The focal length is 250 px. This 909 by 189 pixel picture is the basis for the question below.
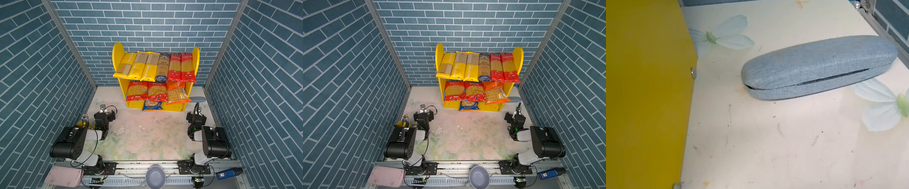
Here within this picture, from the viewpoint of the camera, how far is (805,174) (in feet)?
0.627

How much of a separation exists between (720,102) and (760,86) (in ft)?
0.153

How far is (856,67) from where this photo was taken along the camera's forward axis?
0.791 feet

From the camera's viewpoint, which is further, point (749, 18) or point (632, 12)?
point (749, 18)

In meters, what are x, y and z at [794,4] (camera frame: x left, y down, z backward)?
(-0.059, -0.126, -0.397)

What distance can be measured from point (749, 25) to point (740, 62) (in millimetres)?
80

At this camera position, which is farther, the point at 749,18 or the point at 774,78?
the point at 749,18

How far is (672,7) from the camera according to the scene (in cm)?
26.4

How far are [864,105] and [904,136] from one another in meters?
0.049

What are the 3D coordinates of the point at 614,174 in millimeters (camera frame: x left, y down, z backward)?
(61, 35, -138)

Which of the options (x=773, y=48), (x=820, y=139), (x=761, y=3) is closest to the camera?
(x=820, y=139)

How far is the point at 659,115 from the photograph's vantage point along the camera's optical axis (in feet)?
0.630

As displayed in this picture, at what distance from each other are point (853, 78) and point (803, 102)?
0.057 meters

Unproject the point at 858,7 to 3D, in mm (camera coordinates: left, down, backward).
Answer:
(-171, -139, -416)

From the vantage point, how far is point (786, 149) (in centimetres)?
21.0

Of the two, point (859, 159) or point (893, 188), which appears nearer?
point (893, 188)

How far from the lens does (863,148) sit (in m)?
0.199

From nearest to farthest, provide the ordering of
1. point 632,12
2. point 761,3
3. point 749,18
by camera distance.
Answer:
point 632,12 → point 749,18 → point 761,3

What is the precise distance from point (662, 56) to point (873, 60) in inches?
7.17

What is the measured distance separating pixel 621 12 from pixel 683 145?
9.5 cm

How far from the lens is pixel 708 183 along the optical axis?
0.651 feet

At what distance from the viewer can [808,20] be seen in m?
0.360

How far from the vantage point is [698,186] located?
0.651 feet
